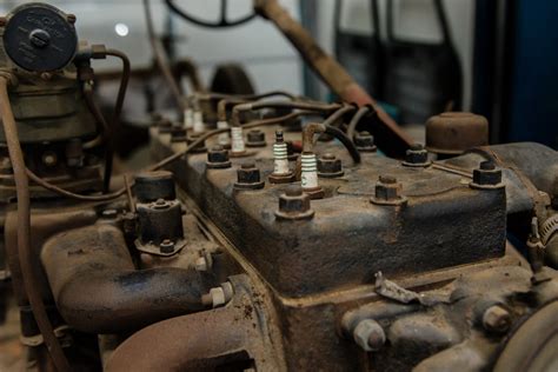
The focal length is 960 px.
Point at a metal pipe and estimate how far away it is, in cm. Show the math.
Pixel: (113, 283)
Opposite edges: (41, 260), (203, 309)
Span in pixels = √((203 − 41)² + (309 − 260)²) = 169 px
Physical span ≈ 16.7 cm
Depth = focal length × physical span / span in pixels = 960 × 16.7 / 169 = 94.9 cm
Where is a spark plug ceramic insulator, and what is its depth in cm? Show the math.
Pixel: (280, 161)
Opposite edges: (279, 131), (281, 183)
Span in pixels = √((281 − 279)² + (183 − 131)²) = 52 px
Physical span ≈ 5.4 cm
Depth = focal length × physical span / span in pixels = 960 × 5.4 / 52 = 99.7 cm
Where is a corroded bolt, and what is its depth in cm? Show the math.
Pixel: (294, 204)
Opposite edges: (293, 185), (294, 219)
Span in pixels = √((294 − 293)² + (219 − 185)²) = 34 px
Physical span ≈ 3.1 cm
Depth = focal length × physical span / span in pixels = 960 × 3.1 / 34 = 87.5 cm
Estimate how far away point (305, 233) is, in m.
0.851
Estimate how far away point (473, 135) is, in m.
1.173
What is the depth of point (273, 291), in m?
0.882
